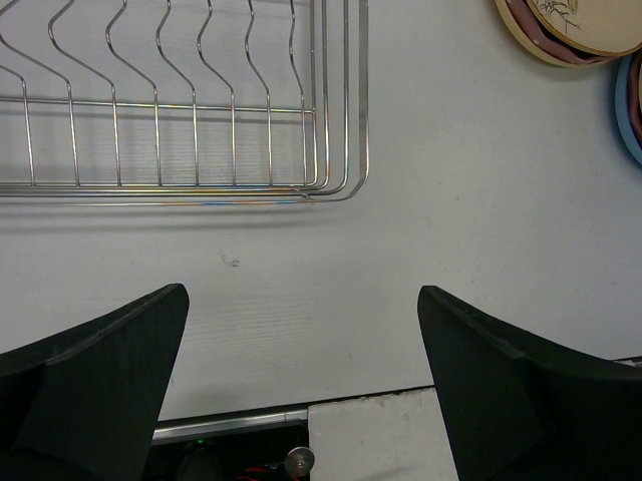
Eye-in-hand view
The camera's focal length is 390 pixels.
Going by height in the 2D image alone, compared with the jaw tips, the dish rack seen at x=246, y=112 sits higher.
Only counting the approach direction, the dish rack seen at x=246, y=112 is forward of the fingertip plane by 9.0 inches.
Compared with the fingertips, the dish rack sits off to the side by 2.3 inches left.
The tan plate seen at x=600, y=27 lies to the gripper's right.
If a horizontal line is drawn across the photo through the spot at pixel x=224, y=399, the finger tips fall above it.
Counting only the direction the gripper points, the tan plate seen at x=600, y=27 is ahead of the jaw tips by 13.0 inches.
